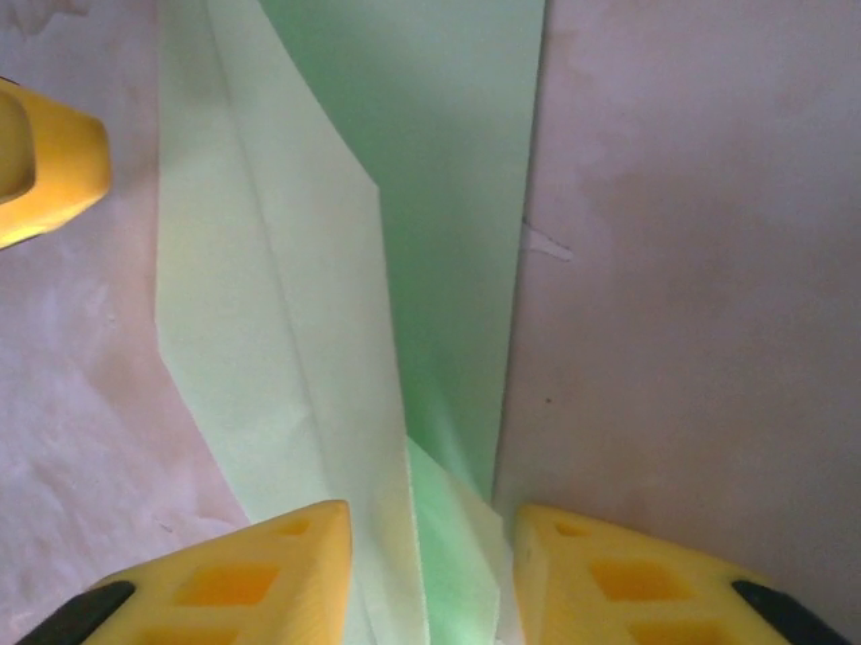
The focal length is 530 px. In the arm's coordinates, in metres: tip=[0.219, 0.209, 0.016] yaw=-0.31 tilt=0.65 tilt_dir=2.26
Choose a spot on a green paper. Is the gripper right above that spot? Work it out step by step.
Green paper: at (423, 83)
Going straight down, the gripper lands at: (455, 511)
Offset right in the picture: about -0.006 m
Offset up in the picture: about 0.078 m
Picture right, in the arm's axes = (cos(yaw), sin(yaw)) = (cos(-0.31), sin(-0.31)) = (0.952, -0.305)
Picture up, in the arm's axes = (-sin(yaw), cos(yaw)) = (0.305, 0.952)
Move = offset right * picture right + offset up * picture up = -0.006 * (0.952, -0.305) + 0.078 * (0.305, 0.952) = (0.018, 0.076) m
New position = tip + move = (0.219, 0.209) + (0.018, 0.076) = (0.237, 0.285) m
Distance to move = sqrt(0.018^2 + 0.076^2) = 0.078 m
Lined up (within 0.02 m)? 0.078 >= 0.02, so no
